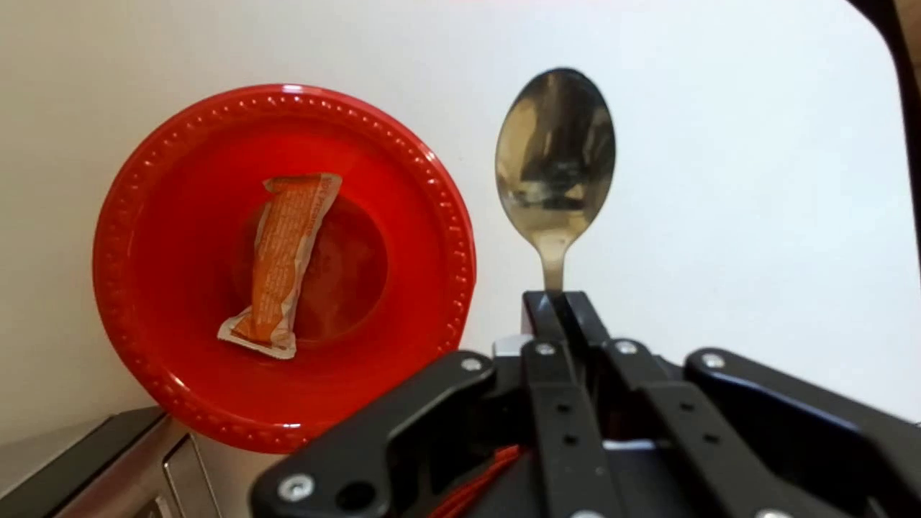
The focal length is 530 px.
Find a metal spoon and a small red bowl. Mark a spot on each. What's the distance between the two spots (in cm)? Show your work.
Metal spoon: pixel (555, 151), depth ≈ 16.8 cm
Small red bowl: pixel (173, 237), depth ≈ 21.9 cm
Offset across the image ≈ 15.2 cm
Depth offset = 21.9 - 16.8 = 5.1 cm
Straight-line distance = √(offset across the image² + depth offset²) = √(15.2² + 5.1²) = 16.0 cm
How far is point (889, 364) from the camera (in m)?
0.30
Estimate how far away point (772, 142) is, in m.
0.28
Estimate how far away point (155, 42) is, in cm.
24.1
